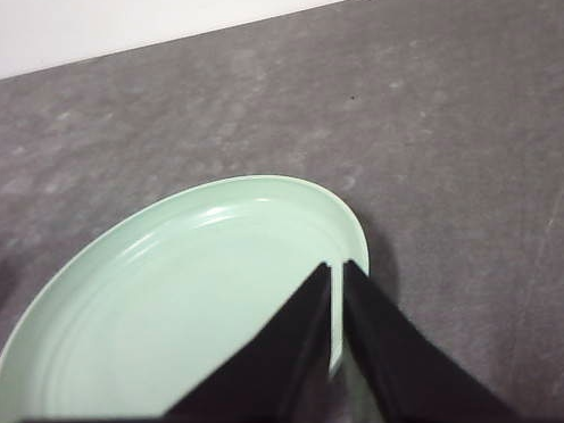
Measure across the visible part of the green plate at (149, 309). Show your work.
Real size ≈ 19.8 cm
Opposite edges: (3, 348), (366, 249)
Size in the image = √((366 - 3)² + (348 - 249)²) = 376 px
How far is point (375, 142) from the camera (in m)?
0.39
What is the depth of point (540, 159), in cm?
32.1
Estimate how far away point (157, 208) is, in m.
0.35
